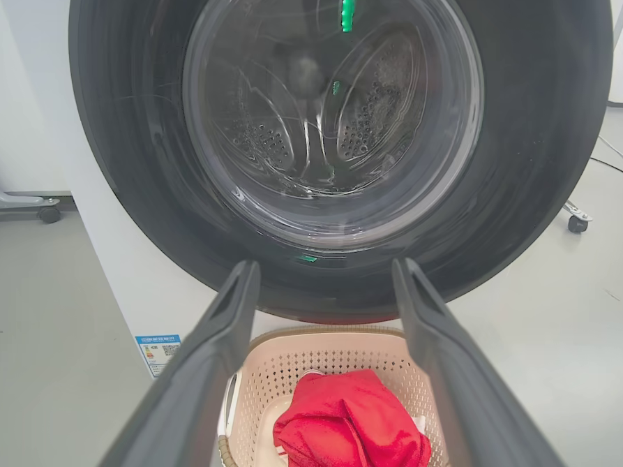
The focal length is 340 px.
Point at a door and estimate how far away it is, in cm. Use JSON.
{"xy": [536, 103], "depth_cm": 29.8}
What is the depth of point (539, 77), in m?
0.29
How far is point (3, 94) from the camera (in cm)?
75.4
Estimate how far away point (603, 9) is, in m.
0.23
